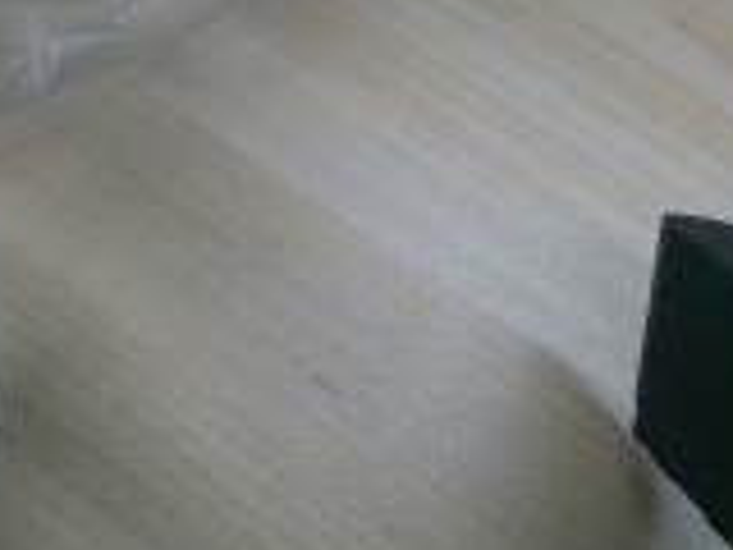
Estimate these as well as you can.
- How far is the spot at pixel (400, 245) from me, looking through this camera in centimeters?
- 12.1cm
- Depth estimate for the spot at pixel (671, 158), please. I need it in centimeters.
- 13.3cm
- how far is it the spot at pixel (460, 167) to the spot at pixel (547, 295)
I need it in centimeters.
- 1.9cm
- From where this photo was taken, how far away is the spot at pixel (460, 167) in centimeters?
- 12.7cm
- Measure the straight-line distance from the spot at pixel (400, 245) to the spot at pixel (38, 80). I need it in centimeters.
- 4.6cm
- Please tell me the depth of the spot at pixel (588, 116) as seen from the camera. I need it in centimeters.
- 13.4cm
